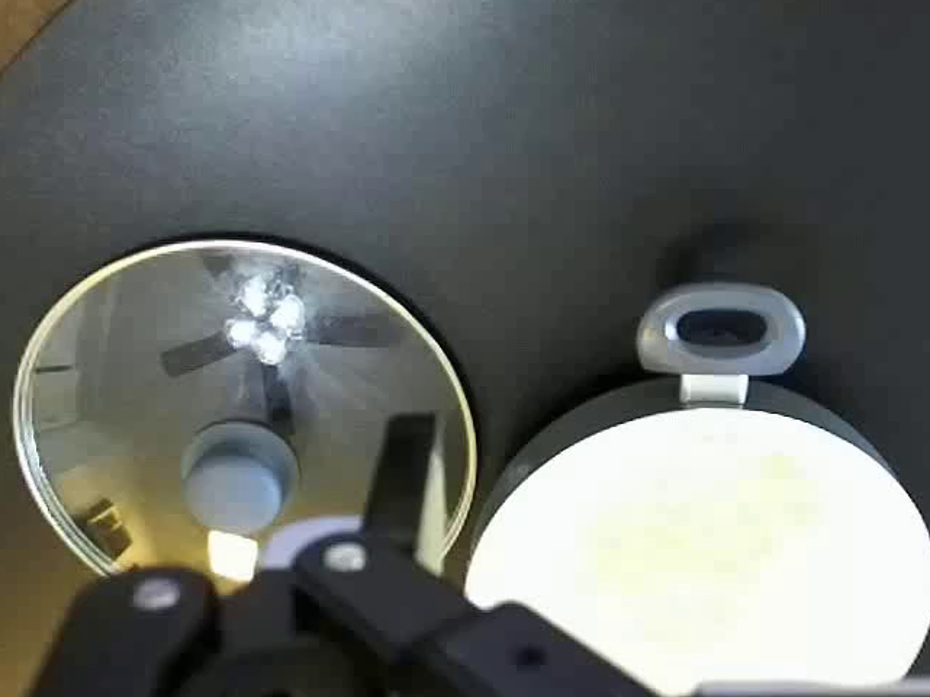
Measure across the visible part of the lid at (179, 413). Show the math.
True size ~ 26.0 cm
Endpoints: (15, 431), (460, 384)
Size in pixels = sqrt((460 - 15)**2 + (431 - 384)**2) = 447 px
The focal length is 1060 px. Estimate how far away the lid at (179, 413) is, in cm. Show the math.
Distance = focal length * true size / size in pixels = 1060 * 26.0 / 447 = 61.7 cm
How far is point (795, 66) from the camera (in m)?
0.53
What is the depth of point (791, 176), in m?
0.55
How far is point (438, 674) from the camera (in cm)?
9.0
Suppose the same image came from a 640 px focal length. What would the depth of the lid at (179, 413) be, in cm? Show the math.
Distance = focal length * true size / size in pixels = 640 * 26.0 / 447 = 37.2 cm
